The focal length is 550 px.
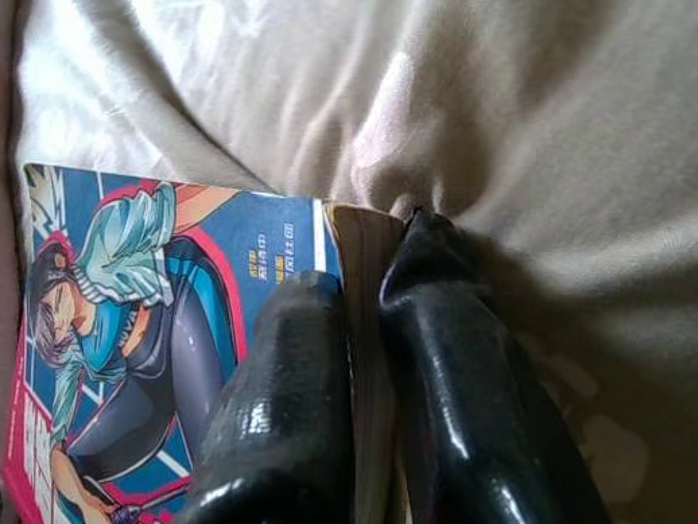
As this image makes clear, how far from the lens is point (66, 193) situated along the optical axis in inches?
8.62

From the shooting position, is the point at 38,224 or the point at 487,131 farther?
the point at 38,224

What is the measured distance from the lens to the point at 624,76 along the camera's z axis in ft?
0.24

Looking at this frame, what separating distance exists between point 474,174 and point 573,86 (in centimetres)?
2.2

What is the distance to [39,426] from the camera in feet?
0.74

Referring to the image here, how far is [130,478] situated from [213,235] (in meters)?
0.09

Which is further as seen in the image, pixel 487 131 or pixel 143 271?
pixel 143 271

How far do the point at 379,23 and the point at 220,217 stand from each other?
61 millimetres

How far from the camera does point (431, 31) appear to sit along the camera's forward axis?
0.10m

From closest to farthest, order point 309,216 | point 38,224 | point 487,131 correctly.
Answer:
point 487,131 → point 309,216 → point 38,224

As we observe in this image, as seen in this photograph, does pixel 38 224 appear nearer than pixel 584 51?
No

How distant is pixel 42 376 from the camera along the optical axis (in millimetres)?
227

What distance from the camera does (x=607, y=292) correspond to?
7.9 cm

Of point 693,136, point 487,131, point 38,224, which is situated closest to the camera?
point 693,136

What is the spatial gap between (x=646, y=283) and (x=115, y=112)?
20.6cm

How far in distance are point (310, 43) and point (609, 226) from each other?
0.272 ft

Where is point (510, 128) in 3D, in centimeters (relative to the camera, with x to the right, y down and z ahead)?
(2.6, -2.2, 8.8)

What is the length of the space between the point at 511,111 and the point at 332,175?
0.158 feet

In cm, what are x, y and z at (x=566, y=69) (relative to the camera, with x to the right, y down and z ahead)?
(3.2, -2.9, 8.0)

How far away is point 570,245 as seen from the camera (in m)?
0.08

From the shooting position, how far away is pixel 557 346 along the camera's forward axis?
8.8cm

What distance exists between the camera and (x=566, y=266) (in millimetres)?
83

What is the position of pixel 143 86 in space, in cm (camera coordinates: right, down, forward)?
(-7.5, -6.4, 19.7)
